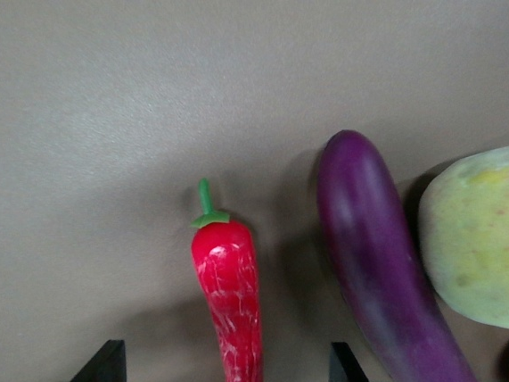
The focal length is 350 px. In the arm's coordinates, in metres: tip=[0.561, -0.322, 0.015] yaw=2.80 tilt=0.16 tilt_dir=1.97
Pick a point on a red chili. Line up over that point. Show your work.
Red chili: at (228, 309)
Going straight down, the gripper lands at: (228, 347)
Offset right in the picture ≈ 0.000 m
Offset up in the picture ≈ 0.020 m
Picture right, in the arm's axes = (cos(yaw), sin(yaw)) = (cos(2.80), sin(2.80)) = (-0.942, 0.335)
Picture up, in the arm's axes = (-sin(yaw), cos(yaw)) = (-0.335, -0.942)
Move = offset right × picture right + offset up × picture up = 0.000 × (-0.942, 0.335) + 0.020 × (-0.335, -0.942) = (-0.007, -0.019) m
Target = tip + move = (0.561, -0.322) + (-0.007, -0.019) = (0.554, -0.341) m
Length of the move = √((-0.007)² + (-0.019)²) = 0.02025 m
Already lined up (within 0.02 m)? 0.02025 ≥ 0.02, so no
